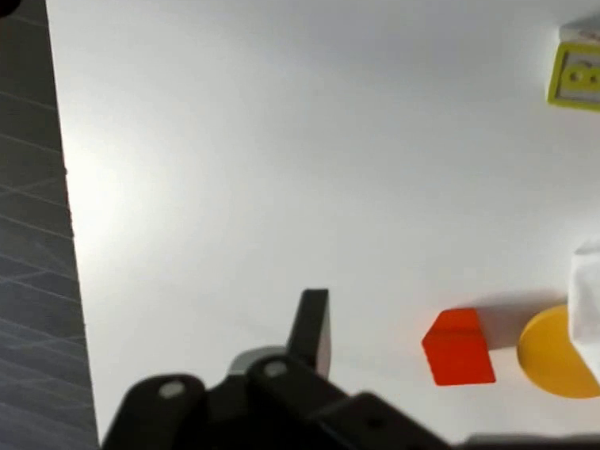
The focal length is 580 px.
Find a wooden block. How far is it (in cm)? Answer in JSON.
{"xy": [587, 70], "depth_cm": 26.3}
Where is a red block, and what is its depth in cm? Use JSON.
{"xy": [454, 343], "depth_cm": 37.0}
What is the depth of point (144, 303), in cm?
46.0
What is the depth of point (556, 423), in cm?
43.3
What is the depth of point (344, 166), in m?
0.355
